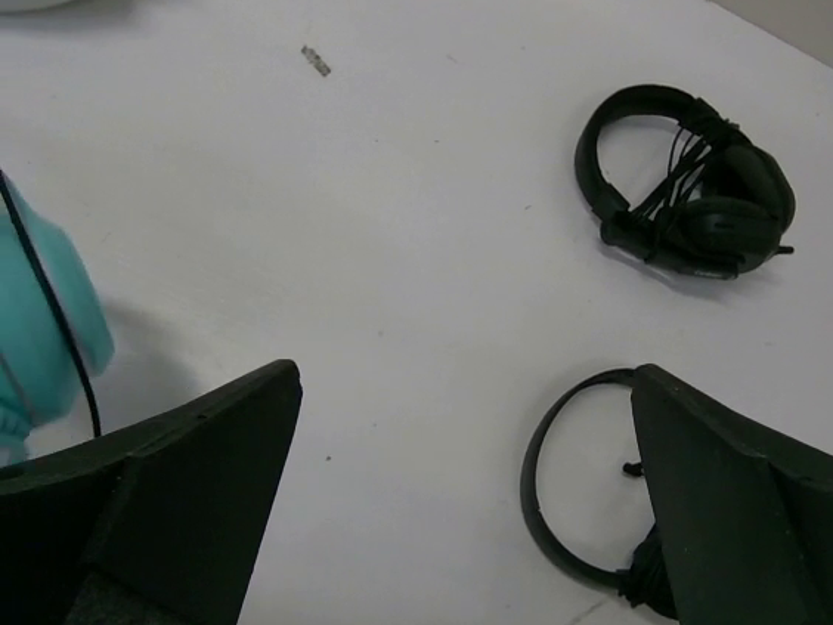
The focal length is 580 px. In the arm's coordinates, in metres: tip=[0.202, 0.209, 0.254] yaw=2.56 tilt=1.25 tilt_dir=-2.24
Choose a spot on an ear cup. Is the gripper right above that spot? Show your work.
Ear cup: pixel (37, 306)
Going straight down, the gripper lands at: (383, 465)
Gap right in the picture ≈ -0.137 m
Gap up in the picture ≈ 0.034 m
Picture right, in the arm's axes = (cos(yaw), sin(yaw)) = (cos(2.56), sin(2.56)) = (-0.836, 0.549)
Picture up, in the arm's axes = (-sin(yaw), cos(yaw)) = (-0.549, -0.836)
Move = gap right * picture right + gap up * picture up = -0.137 * (-0.836, 0.549) + 0.034 * (-0.549, -0.836) = (0.096, -0.104) m
Target = tip + move = (0.202, 0.209) + (0.096, -0.104) = (0.298, 0.105) m
Length of the move = sqrt(0.096^2 + (-0.104)^2) = 0.142 m
Lined up (within 0.02 m)? 0.142 >= 0.02, so no
